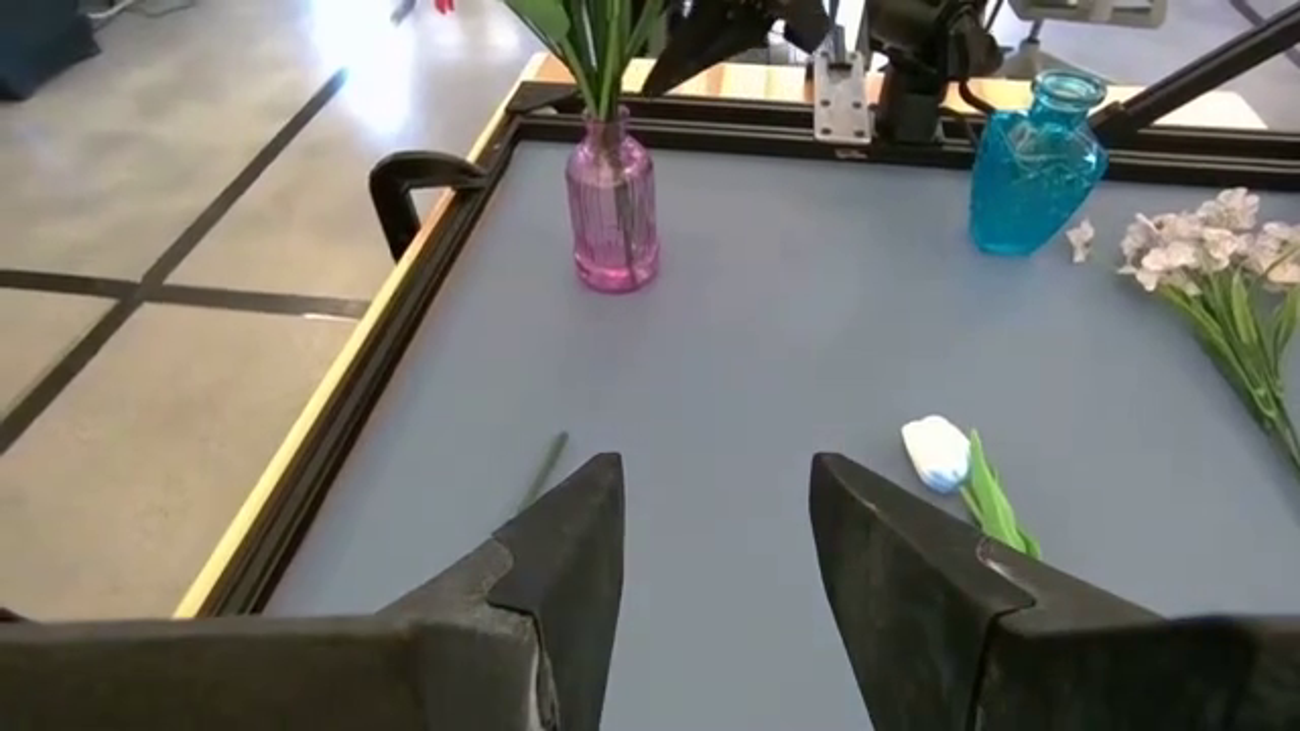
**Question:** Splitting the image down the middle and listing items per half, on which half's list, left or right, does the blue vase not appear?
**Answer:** Left.

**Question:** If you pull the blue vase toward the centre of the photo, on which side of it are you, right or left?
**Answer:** Left.

